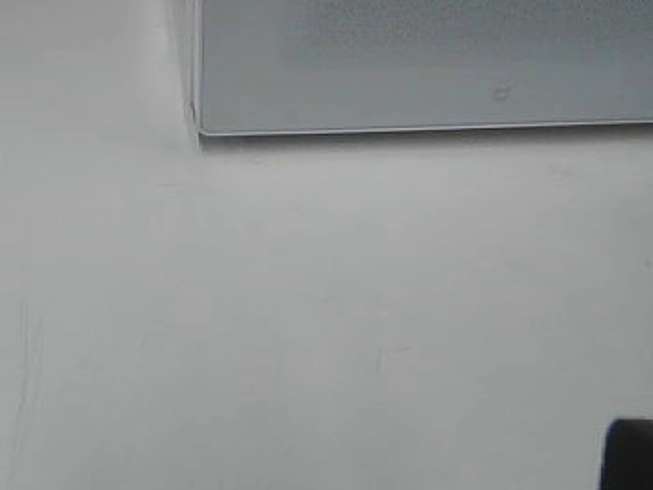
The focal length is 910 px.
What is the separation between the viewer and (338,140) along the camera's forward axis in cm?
57.1

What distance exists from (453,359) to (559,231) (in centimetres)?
11.7

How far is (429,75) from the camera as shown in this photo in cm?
53.5

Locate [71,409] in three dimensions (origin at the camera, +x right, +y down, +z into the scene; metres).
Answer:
(-0.119, 0.077, 0.417)

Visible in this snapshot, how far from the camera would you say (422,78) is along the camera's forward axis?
0.536 metres

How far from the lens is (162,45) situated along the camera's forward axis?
0.624 meters

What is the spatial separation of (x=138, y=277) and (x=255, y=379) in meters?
0.089

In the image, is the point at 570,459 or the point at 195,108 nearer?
the point at 570,459

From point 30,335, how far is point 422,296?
0.203 m

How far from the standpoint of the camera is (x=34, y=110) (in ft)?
1.850

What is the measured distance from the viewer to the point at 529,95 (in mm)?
561

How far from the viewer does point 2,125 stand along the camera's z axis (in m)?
0.551

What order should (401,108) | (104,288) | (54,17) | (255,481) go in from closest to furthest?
(255,481)
(104,288)
(401,108)
(54,17)

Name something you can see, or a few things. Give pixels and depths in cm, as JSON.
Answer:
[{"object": "table", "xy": [203, 335], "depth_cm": 45.6}]

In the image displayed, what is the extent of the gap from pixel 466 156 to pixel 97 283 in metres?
0.239

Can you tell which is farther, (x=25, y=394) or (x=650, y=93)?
(x=650, y=93)

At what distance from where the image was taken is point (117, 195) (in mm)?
519

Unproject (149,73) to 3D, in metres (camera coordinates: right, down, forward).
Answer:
(-0.117, -0.114, 0.602)
